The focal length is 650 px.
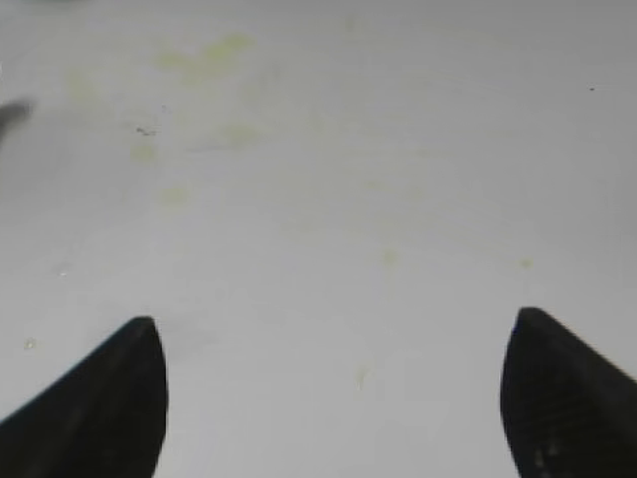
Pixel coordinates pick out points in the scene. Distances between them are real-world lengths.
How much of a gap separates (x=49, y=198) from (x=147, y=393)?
1.084 feet

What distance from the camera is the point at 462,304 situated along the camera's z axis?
36.3 cm

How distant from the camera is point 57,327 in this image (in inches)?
13.88

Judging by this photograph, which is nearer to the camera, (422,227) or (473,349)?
(473,349)

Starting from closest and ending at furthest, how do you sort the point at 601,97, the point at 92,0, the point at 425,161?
the point at 425,161, the point at 601,97, the point at 92,0

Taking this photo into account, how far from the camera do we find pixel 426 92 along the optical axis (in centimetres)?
47.4

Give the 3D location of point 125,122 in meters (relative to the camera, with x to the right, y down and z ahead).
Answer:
(-0.131, -0.079, 0.449)

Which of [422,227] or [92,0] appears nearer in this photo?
[422,227]

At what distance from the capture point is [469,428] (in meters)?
0.32

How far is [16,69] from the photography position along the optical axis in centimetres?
48.3

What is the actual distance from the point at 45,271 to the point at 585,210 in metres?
0.33

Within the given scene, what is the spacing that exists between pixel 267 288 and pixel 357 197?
8.7 cm

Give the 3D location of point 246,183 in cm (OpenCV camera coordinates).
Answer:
(-4.6, -3.5, 41.6)

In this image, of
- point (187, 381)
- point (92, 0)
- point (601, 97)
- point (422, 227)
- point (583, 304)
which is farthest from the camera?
point (92, 0)

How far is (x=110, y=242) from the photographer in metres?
0.39

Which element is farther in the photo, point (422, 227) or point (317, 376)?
point (422, 227)

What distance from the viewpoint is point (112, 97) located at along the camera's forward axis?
0.47 m

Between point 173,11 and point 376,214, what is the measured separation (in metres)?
0.26

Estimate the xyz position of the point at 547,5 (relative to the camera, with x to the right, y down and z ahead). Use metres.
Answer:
(0.194, -0.198, 0.545)

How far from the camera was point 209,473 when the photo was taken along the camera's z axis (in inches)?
12.10

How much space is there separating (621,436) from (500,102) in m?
0.42

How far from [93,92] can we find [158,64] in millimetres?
52

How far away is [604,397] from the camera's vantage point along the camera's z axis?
0.287ft
